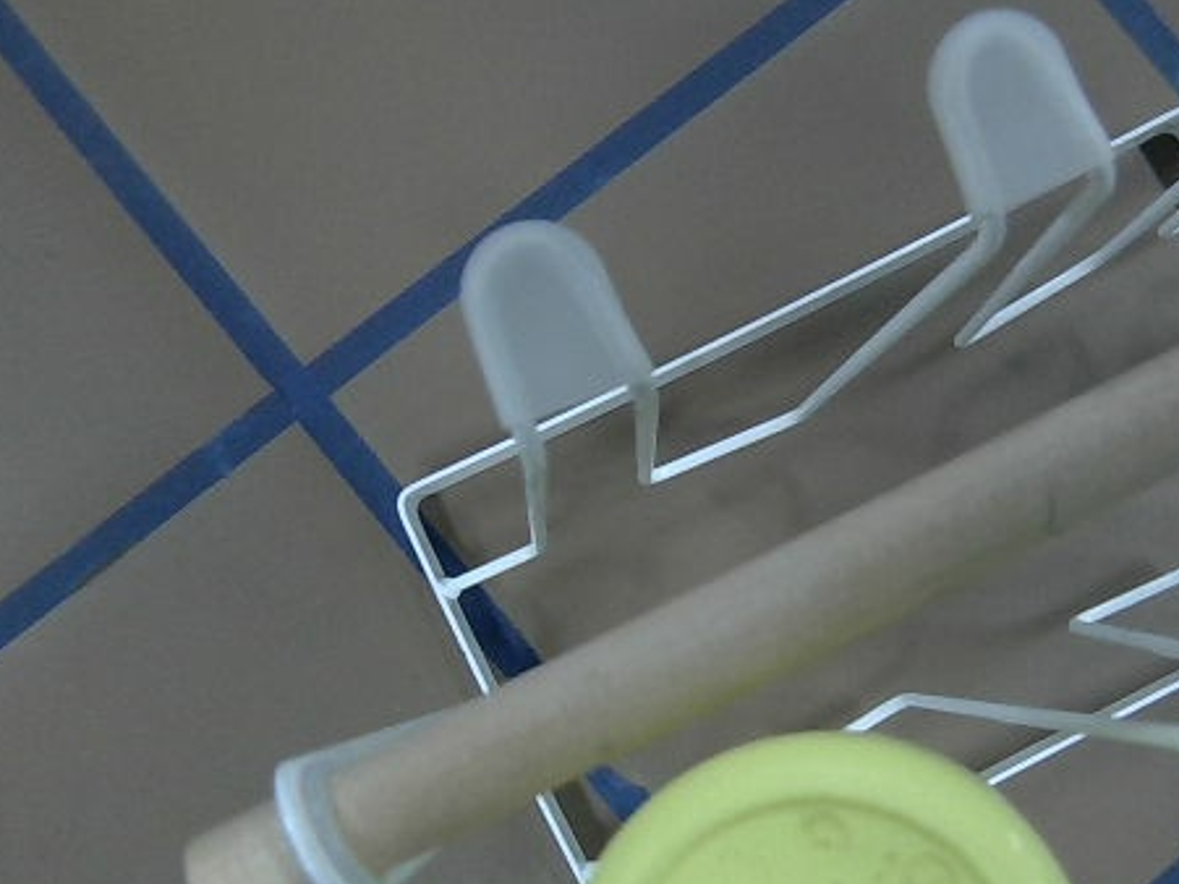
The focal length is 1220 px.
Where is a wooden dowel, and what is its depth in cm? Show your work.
Pixel: (858, 574)
Endpoints: (945, 467), (993, 563)
Span in the image = √((993 − 945)² + (563 − 467)²) = 107 px
Real span ≈ 1.2 cm
Distance = focal length × real span ÷ span in the image = 1220 × 1.2 ÷ 107 = 13.7 cm
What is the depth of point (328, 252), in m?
0.309
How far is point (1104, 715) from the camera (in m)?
0.308
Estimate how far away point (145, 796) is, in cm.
30.0
